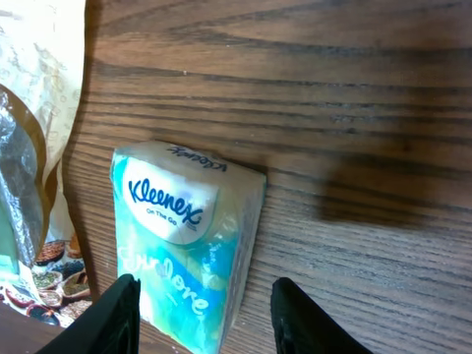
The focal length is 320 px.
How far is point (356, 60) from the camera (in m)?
0.089
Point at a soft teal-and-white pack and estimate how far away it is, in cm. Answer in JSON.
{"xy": [188, 196], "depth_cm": 9.8}
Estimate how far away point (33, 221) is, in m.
0.152
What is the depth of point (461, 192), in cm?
8.8
